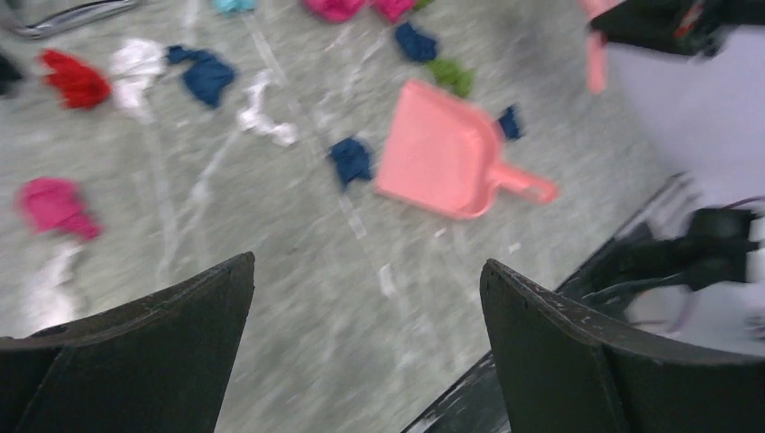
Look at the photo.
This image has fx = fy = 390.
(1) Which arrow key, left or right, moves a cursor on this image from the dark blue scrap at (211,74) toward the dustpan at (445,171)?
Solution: Right
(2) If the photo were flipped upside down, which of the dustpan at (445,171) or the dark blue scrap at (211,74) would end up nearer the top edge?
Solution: The dustpan
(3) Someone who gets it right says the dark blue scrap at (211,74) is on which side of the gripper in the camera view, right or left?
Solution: Left
